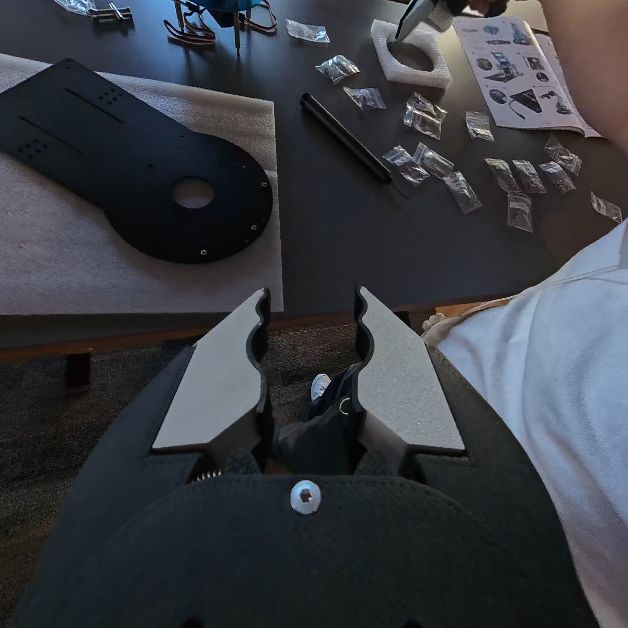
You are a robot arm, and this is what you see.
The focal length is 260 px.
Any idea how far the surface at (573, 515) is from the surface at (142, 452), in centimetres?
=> around 24.7 centimetres
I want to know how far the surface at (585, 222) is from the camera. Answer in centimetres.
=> around 41.5 centimetres
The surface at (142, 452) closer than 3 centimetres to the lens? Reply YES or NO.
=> NO
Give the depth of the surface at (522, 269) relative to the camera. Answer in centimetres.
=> around 35.5 centimetres
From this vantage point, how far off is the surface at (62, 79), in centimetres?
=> around 27.5 centimetres
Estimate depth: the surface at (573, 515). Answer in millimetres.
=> around 166 millimetres
